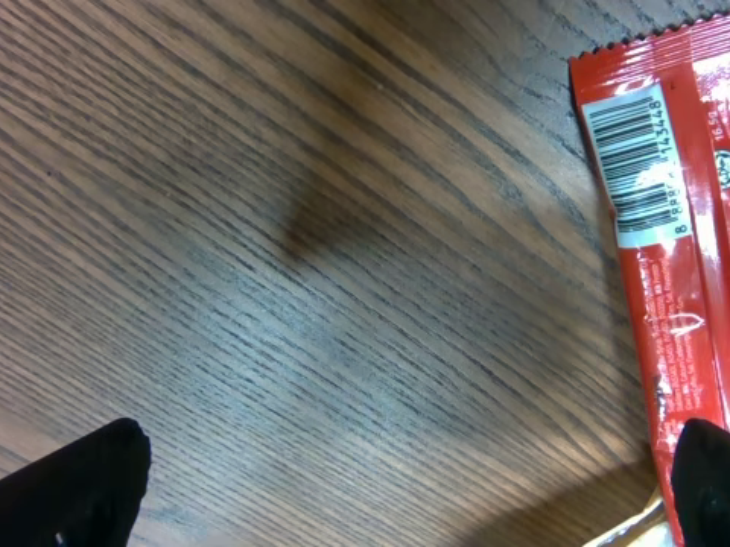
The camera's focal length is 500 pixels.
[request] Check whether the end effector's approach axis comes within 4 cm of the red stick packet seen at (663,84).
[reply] no
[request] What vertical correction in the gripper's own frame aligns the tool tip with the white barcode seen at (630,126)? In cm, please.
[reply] up by 5.5
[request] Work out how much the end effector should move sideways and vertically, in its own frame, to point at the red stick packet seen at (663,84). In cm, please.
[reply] right by 5.4, up by 6.3
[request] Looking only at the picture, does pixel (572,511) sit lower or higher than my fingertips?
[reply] lower
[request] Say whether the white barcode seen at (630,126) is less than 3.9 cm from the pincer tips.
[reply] no
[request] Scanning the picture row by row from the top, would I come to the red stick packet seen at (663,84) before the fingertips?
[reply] yes
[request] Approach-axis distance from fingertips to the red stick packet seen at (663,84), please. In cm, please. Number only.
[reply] 3.7
